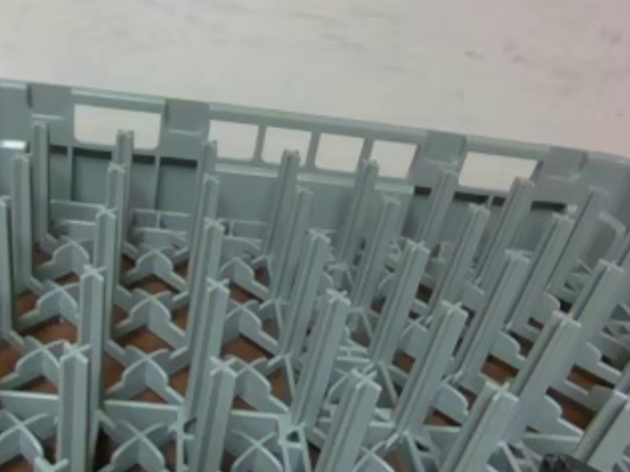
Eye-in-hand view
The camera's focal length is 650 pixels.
the spot at pixel (60, 319) distance from lens: 0.352 m
the spot at pixel (288, 88) z distance from camera: 0.597 m
more remote of the spot at pixel (331, 140) and the spot at pixel (306, 259): The spot at pixel (331, 140)
nearer the camera, the spot at pixel (152, 54) or the spot at pixel (569, 385): The spot at pixel (569, 385)
distance camera to the spot at pixel (120, 68): 0.558 m
measured distance the spot at pixel (288, 88) to the spot at pixel (569, 385): 0.340 m
